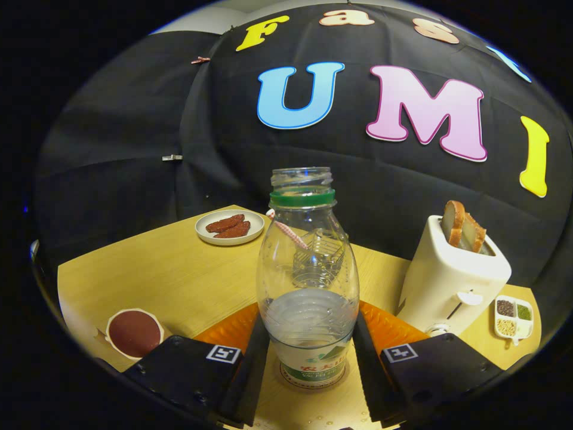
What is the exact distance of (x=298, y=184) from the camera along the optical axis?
0.289ft

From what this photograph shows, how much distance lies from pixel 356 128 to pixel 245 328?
0.538 m

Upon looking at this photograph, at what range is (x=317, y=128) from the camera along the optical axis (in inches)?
20.44

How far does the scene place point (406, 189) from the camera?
16.62 inches

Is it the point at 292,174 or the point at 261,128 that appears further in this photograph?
the point at 261,128

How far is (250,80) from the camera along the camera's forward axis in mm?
604

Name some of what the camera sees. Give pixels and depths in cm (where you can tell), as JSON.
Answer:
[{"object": "orange mat", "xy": [230, 331], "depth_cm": 9.4}, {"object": "small divided dish", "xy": [514, 318]}, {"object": "round dark red coaster", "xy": [134, 333]}, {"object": "white toaster", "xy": [450, 280], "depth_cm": 13.6}, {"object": "wooden table", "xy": [176, 280], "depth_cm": 31.2}, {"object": "clear plastic bottle", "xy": [308, 262]}]

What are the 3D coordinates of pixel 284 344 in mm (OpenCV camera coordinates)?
(-5, 89, 93)

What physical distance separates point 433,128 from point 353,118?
218 mm

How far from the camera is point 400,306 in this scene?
0.231 metres

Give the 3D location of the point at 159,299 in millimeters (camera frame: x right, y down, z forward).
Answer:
(-226, 159, 253)

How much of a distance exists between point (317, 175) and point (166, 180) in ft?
3.474

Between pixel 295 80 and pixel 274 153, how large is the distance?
1.019 feet

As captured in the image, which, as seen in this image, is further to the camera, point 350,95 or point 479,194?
point 350,95

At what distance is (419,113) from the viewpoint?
0.342 meters

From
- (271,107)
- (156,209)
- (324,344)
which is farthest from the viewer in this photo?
(156,209)

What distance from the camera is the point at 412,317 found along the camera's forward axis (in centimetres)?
17.8

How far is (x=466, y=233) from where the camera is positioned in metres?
0.187
